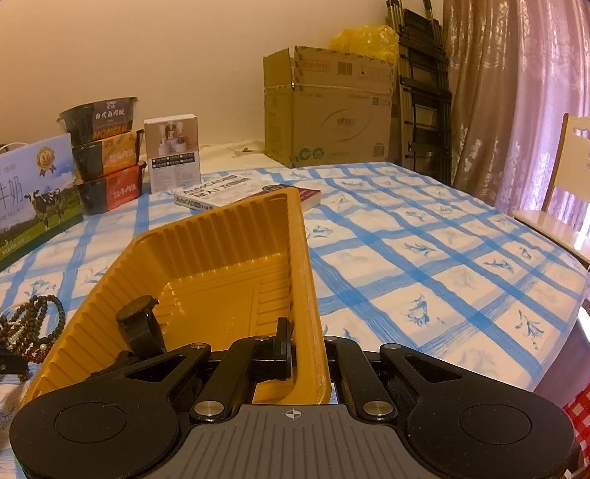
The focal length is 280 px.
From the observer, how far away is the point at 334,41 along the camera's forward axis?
1.14m

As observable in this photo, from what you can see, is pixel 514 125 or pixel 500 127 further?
pixel 500 127

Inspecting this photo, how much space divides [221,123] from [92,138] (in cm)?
78.8

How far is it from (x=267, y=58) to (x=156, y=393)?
1104 mm

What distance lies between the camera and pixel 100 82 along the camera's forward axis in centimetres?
87.9

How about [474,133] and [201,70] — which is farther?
[474,133]

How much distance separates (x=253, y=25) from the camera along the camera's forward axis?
1.05m

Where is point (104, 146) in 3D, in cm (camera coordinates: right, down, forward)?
(-41.8, -21.1, 50.8)

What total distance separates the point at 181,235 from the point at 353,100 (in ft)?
2.64

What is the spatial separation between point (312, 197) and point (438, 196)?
1.245 ft

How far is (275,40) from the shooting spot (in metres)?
1.12

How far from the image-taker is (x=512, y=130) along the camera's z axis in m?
1.11

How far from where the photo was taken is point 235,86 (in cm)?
115.8

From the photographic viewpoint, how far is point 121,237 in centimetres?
43.8

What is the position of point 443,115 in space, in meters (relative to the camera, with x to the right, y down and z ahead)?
(0.934, -0.797, 1.524)

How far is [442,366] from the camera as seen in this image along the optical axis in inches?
2.67

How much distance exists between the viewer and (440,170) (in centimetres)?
170.0

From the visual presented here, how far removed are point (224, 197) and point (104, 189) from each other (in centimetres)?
29.2

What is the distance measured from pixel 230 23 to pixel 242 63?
219mm

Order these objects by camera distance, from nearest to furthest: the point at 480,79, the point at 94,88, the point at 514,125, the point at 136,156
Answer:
the point at 136,156 → the point at 94,88 → the point at 514,125 → the point at 480,79

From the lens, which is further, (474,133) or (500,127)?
(474,133)

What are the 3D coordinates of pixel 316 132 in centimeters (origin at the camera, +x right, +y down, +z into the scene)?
(6.9, -34.5, 87.8)

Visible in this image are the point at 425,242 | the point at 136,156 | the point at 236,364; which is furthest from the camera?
the point at 136,156
